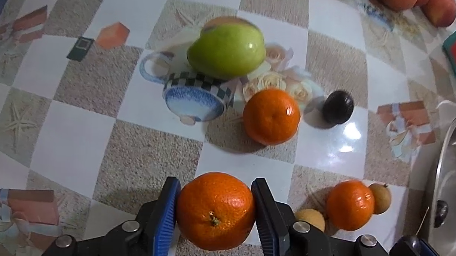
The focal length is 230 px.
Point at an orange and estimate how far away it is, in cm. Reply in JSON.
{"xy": [216, 206], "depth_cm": 9.8}
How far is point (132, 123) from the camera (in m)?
0.160
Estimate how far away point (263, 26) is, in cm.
18.8
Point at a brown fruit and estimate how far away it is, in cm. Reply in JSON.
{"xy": [380, 190], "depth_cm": 13.3}
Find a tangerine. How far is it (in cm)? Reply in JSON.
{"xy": [351, 201], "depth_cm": 12.3}
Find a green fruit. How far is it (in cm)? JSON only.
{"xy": [228, 51], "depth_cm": 14.4}
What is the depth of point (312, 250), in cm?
6.4
